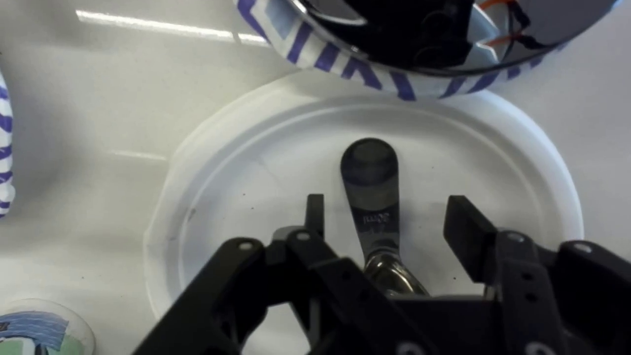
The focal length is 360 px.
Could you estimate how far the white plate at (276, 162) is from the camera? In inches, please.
7.0 inches
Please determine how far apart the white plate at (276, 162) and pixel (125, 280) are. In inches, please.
4.7 inches
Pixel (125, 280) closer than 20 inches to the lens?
yes
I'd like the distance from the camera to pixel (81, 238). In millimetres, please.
201 millimetres
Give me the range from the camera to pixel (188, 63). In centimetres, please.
16.3 centimetres
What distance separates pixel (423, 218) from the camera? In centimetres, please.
19.2 centimetres
